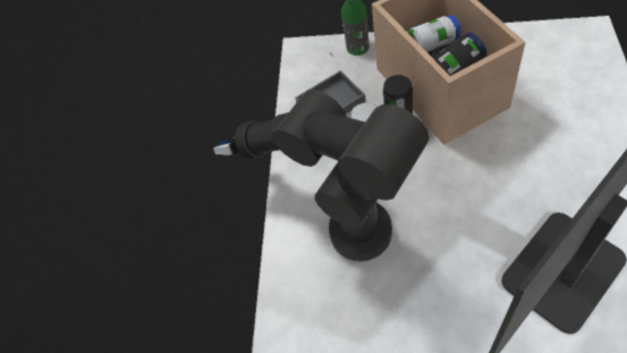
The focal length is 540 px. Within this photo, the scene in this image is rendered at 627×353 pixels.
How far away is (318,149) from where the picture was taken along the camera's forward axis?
3.226ft

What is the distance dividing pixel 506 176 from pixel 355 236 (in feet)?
1.252

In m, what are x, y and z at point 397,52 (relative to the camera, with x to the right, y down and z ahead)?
(0.198, -0.290, 1.257)

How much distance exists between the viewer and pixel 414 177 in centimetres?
124.2

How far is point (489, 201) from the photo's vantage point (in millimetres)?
1180

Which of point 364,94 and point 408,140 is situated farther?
point 364,94

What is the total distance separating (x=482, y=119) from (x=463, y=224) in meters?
0.279

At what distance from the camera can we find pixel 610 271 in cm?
104.7

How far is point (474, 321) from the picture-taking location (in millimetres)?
1050

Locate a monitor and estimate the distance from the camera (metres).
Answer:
(610, 260), 1.059 metres

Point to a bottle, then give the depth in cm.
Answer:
(355, 24), 137.8 cm

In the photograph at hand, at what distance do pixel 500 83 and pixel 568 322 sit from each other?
1.723 feet

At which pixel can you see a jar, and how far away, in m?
(460, 53), 1.180 m

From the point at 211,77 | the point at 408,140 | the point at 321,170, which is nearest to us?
the point at 408,140

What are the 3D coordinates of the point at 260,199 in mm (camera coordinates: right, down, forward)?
(-221, 94, 2321)

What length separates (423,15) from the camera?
134.7 cm

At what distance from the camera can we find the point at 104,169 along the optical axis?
253.1 centimetres

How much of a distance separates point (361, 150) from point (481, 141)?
0.566m

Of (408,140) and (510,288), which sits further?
(510,288)

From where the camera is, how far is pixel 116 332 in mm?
2108
